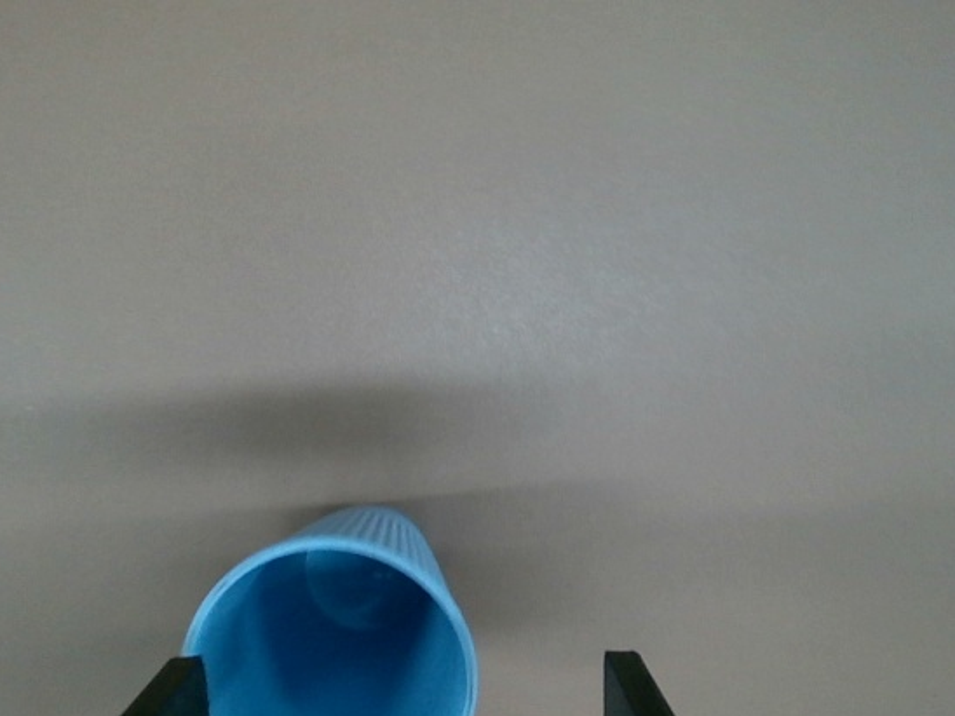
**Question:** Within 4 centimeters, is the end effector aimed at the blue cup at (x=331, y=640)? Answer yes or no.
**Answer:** no

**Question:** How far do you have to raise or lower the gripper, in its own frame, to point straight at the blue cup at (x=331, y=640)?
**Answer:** down 3.8 centimeters

